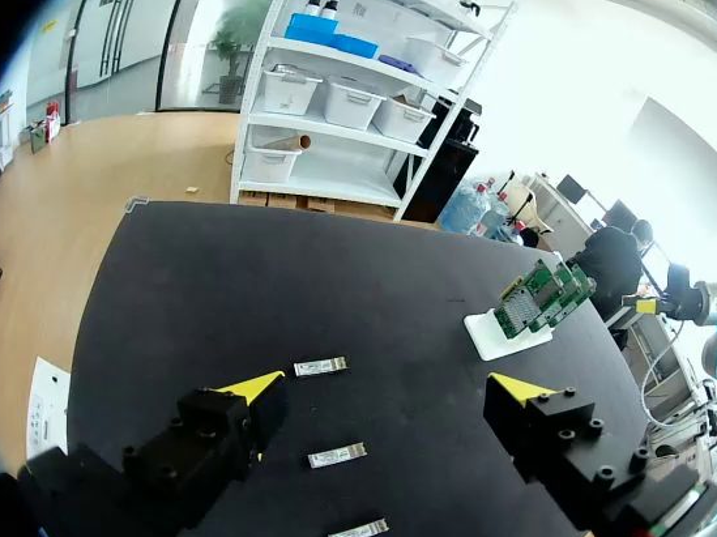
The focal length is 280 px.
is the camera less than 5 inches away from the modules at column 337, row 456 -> No
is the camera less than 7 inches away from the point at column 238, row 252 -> No
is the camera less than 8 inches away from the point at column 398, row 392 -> No
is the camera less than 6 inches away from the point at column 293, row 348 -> No
